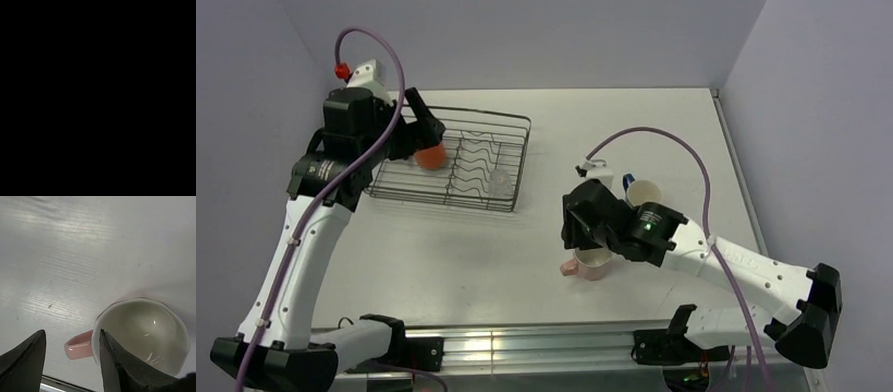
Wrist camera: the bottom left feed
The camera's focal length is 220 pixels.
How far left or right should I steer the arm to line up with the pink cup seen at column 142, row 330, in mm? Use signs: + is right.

85

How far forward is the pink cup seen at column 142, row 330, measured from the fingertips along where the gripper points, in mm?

80

